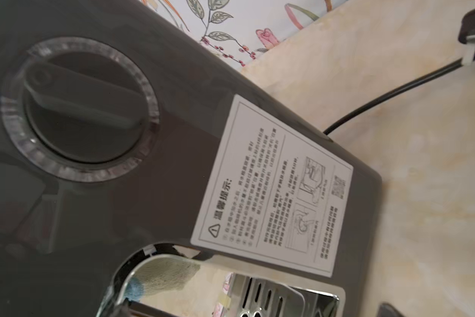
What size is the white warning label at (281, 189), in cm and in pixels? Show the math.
Real size ≈ 8.6 cm
Edge pixels: (260, 260), (298, 133)
Size in the image = √((298 − 260)² + (260 − 133)²) = 133 px
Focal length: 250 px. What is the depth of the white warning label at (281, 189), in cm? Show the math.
Distance from the camera = focal length × real size ÷ size in the image = 250 × 8.6 ÷ 133 = 16.2 cm
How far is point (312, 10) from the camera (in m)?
0.455
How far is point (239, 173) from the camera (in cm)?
15.9
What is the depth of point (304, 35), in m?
0.446
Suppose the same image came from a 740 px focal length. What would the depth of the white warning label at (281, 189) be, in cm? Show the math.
Distance from the camera = focal length × real size ÷ size in the image = 740 × 8.6 ÷ 133 = 47.8 cm
